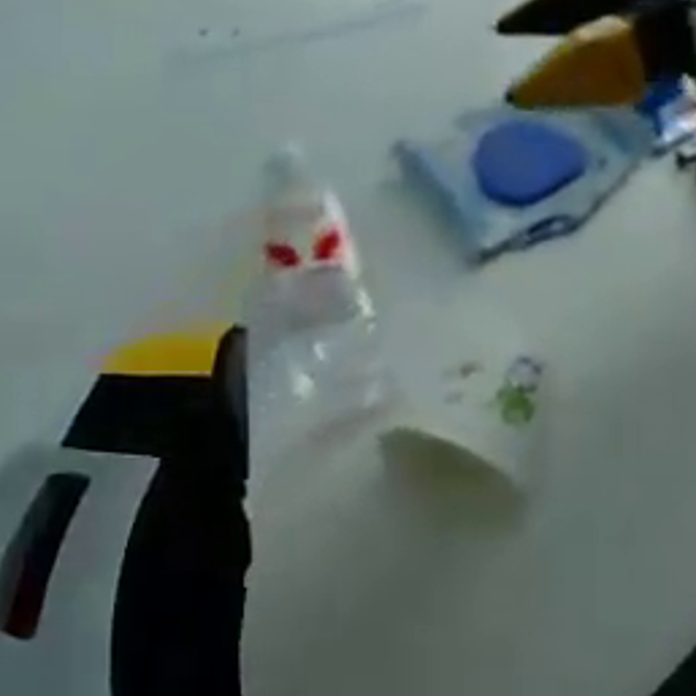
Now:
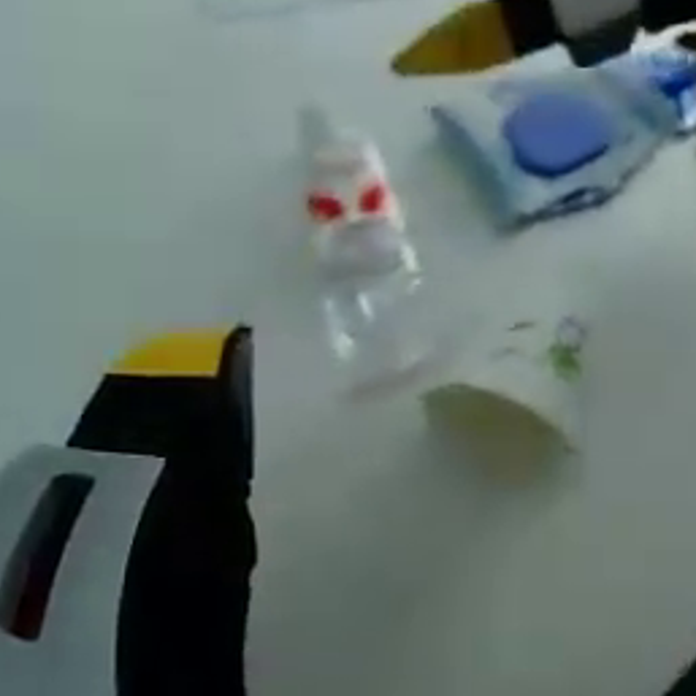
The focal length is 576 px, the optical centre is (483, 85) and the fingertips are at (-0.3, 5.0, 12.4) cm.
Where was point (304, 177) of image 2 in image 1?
[263, 225]
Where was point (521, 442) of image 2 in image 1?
[469, 486]
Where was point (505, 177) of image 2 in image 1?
[468, 210]
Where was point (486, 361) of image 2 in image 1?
[436, 406]
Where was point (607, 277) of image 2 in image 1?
[574, 307]
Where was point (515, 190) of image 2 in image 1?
[481, 223]
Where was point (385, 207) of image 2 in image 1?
[341, 254]
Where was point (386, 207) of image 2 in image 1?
[342, 254]
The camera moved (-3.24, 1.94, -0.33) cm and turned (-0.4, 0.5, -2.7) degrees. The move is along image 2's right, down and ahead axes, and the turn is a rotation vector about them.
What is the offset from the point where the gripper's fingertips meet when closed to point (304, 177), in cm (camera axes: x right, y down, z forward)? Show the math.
Match in image 1: (263, 225)
Lens distortion: too large to triangulate
Depth ≈ 36.1 cm
Right of the camera ≈ -11.7 cm
Down from the camera ≈ 6.0 cm
From the fingertips = (right, down, depth) − fingertips = (-11.7, 6.0, 36.1) − (-0.3, 5.0, 12.4) = (-11.4, 1.0, 23.7) cm
Between the fingers? no
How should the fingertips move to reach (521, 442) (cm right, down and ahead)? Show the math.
Match in image 1: (469, 486)
Lens distortion: too large to triangulate
Depth ≈ 24.8 cm
Right of the camera ≈ 1.9 cm
Down from the camera ≈ 17.8 cm
From the fingertips = (right, down, depth) − fingertips = (1.9, 17.8, 24.8) − (-0.3, 5.0, 12.4) = (2.2, 12.8, 12.4) cm
Between the fingers? no
